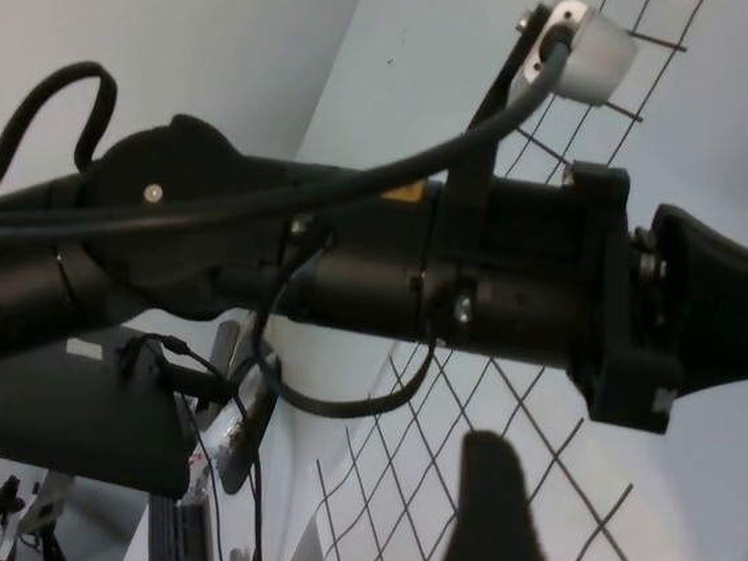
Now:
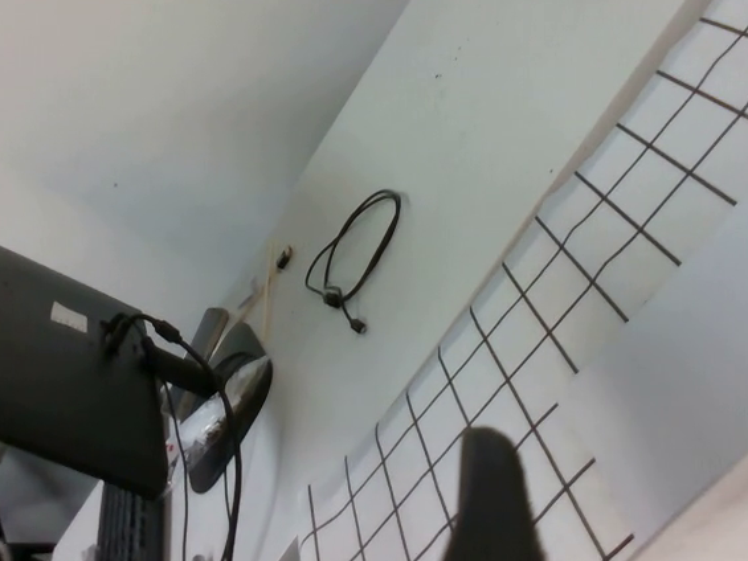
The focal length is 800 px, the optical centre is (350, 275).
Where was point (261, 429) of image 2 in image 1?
[276, 421]
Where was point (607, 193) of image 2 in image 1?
[535, 135]
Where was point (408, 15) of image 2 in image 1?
[360, 11]
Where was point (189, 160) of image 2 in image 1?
hidden
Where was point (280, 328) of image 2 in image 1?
[282, 326]
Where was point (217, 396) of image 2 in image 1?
[233, 399]
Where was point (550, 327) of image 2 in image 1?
hidden
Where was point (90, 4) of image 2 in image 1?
[61, 55]
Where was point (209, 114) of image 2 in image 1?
hidden
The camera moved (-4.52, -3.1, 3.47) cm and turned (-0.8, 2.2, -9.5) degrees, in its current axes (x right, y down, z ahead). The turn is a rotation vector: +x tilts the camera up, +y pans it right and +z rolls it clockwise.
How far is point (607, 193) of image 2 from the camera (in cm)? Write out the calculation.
In image 1: (535, 135)
Lens distortion: small
With the camera's turn undone = (535, 135) rotated by (0.8, -2.2, 9.5) degrees = (525, 155)
Disparity in x = 525 − 607 = -82 px
Pixels from centre = 525 − 350 = 175 px
Depth = (focal length × move right − pixels from centre × move ahead) / disparity = (800 × (-4.52) − 175 × 3.47) / (-82) = (-3616 − 607.25) / (-82) = -4223.25 / (-82) = 51.5 cm
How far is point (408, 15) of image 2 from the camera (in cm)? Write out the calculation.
In image 1: (360, 11)
Lens distortion: small
With the camera's turn undone = (360, 11) rotated by (0.8, -2.2, 9.5) degrees = (374, 2)
Disparity in x = 374 − 408 = -34 px
Pixels from centre = 374 − 350 = 24 px
Depth = (focal length × move right − pixels from centre × move ahead) / disparity = (800 × (-4.52) − 24 × 3.47) / (-34) = (-3616 − 83.28) / (-34) = -3699.28 / (-34) = 108.8 cm
